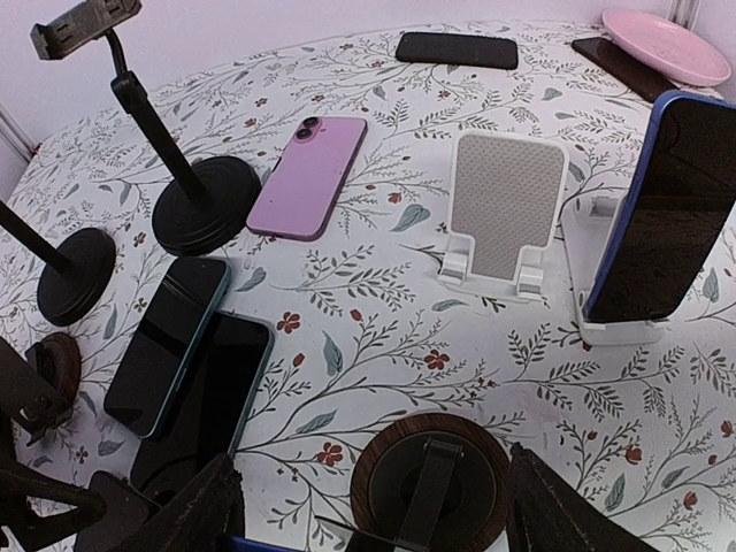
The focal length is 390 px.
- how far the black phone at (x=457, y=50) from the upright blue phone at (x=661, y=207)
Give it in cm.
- 35.4 centimeters
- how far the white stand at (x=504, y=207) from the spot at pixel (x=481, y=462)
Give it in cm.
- 14.5 centimeters
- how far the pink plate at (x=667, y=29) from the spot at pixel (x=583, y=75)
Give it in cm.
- 24.0 centimeters
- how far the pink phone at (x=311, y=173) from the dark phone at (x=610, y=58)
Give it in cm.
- 39.7 centimeters
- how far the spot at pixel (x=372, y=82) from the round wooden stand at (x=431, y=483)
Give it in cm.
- 39.7 centimeters
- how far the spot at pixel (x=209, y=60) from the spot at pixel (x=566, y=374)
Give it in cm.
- 60.0 centimeters
